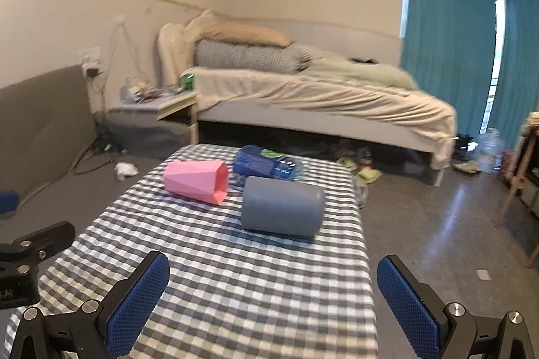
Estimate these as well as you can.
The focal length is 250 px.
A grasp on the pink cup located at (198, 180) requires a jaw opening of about 61 millimetres.
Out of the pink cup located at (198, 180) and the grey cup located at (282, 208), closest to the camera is the grey cup.
